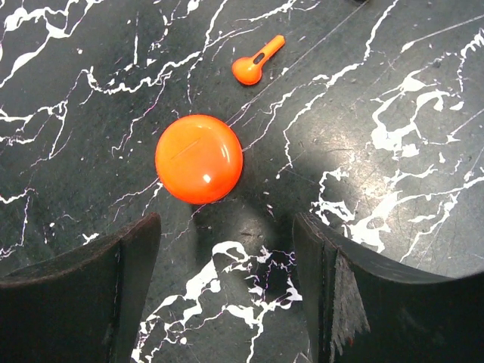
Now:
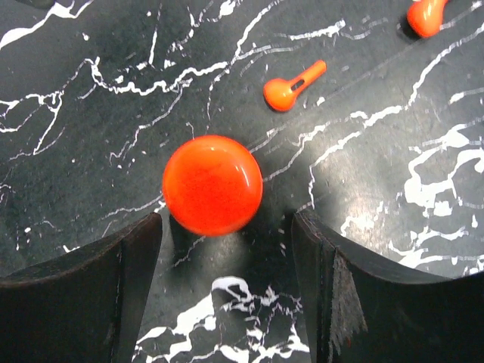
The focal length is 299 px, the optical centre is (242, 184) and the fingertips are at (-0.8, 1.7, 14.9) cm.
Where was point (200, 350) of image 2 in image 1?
[210, 312]
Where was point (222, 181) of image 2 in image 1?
[202, 153]
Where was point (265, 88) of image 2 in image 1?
[233, 67]
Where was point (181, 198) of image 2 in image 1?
[171, 172]
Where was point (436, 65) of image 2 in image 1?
[384, 20]
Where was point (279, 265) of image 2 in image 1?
[269, 225]
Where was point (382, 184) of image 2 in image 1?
[351, 137]
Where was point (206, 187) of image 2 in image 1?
[190, 161]
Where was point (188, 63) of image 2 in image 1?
[167, 58]
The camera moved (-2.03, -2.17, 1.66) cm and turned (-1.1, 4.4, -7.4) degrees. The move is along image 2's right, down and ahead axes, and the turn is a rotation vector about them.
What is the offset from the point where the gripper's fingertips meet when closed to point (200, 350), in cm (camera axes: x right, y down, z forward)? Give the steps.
Same point in image 1: (210, 312)
Lens distortion: small
Corrected for the turn = (210, 312) rotated by (1.1, -4.4, 7.4) degrees = (171, 300)
Shift in y = 300 - 350 = -50 px
Pixels from centre = 300 - 184 = 116 px
Depth = (focal length * move down - pixels from centre * move ahead) / shift = (299 * (-2.17) - 116 * 1.66) / (-50) = (-648.83 - 192.56) / (-50) = -841.39 / (-50) = 16.8 cm
Right of the camera: about -2.4 cm
Down from the camera: about 9.5 cm
From the fingertips = (right, down, depth) - fingertips = (-2.4, 9.5, 16.8) - (-0.8, 1.7, 14.9) = (-1.6, 7.8, 1.9) cm
Would closing now pinch that exact spot? no
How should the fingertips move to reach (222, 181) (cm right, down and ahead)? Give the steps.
Same point in image 1: (202, 153)
Lens distortion: small
Corrected for the turn = (202, 153) rotated by (1.1, -4.4, 7.4) degrees = (183, 140)
Shift in y = 140 - 181 = -41 px
Pixels from centre = 140 - 184 = -44 px
Depth = (focal length * move down - pixels from centre * move ahead) / shift = (299 * (-2.17) - (-44) * 1.66) / (-41) = (-648.83 - (-73.04)) / (-41) = -575.79 / (-41) = 14.0 cm
Right of the camera = (x - centre x) * depth / focal length = (222 - 242) * 14.0 / 299 = -0.9 cm
Down from the camera = (y - centre y) * depth / focal length = (181 - 184) * 14.0 / 299 = -0.1 cm
From the fingertips = (right, down, depth) - fingertips = (-0.9, -0.1, 14.0) - (-0.8, 1.7, 14.9) = (-0.1, -1.8, -0.9) cm
Would closing now pinch that exact spot? no
